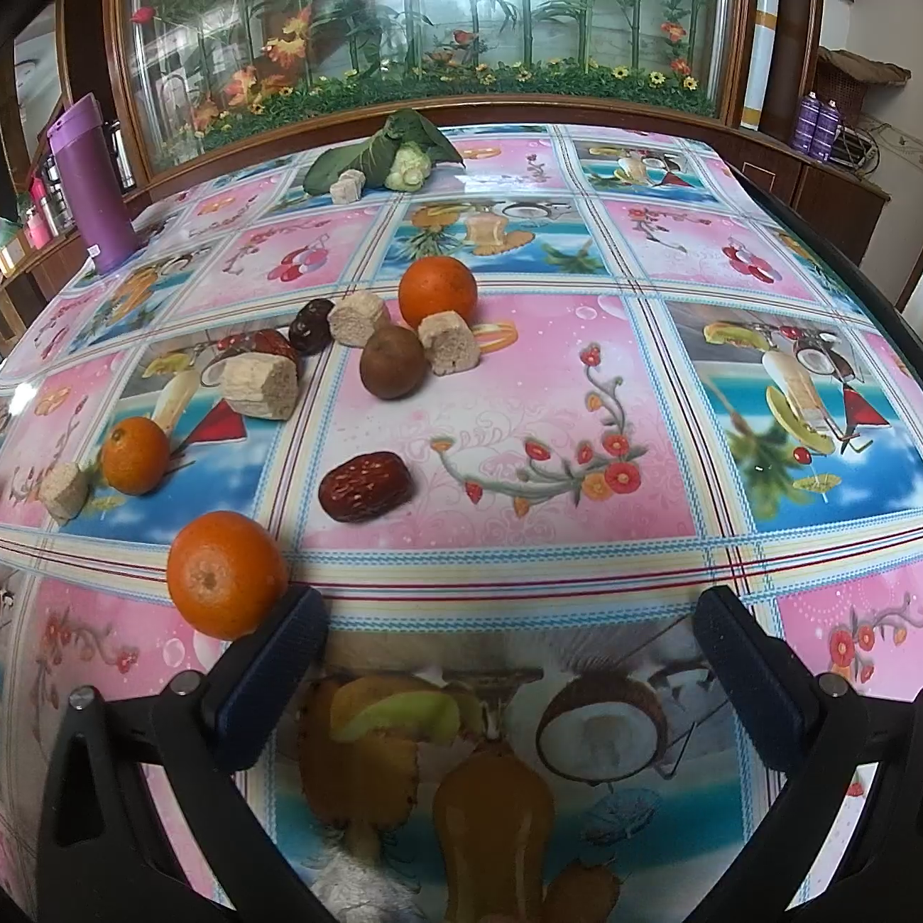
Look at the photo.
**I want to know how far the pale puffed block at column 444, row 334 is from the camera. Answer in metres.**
0.150 m

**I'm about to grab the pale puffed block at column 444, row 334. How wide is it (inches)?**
0.7 in

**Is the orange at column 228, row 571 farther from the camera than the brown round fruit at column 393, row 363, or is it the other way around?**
the brown round fruit

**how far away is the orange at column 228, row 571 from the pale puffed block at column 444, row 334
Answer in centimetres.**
10.6 cm

